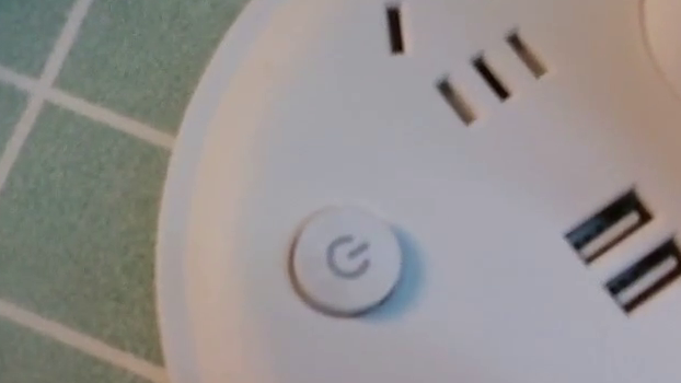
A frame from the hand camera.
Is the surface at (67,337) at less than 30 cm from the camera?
Yes.
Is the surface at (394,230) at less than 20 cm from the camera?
Yes.
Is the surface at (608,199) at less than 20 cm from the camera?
Yes.
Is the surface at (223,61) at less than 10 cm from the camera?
No.
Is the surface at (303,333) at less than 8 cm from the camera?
No.
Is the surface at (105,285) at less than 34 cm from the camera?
Yes.
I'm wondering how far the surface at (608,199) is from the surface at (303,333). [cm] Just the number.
4.6
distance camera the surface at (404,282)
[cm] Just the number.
13.7
